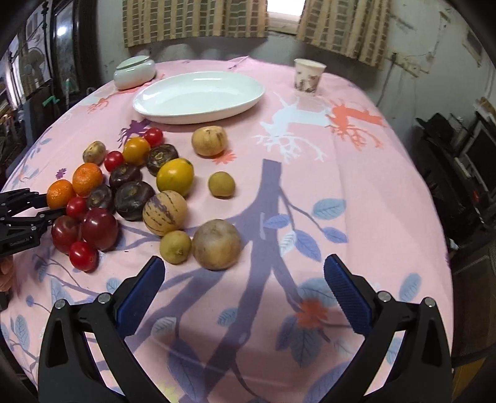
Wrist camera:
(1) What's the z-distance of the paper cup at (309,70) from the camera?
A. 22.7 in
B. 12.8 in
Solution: B
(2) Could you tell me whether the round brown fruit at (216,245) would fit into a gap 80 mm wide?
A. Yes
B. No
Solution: A
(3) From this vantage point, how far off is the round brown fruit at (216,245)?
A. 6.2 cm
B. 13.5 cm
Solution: B
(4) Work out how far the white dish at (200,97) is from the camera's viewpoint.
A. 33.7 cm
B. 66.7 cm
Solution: A
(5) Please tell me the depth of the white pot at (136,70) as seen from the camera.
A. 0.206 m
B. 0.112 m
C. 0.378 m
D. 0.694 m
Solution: C
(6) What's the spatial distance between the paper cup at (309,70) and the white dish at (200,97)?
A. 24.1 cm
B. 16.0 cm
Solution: A
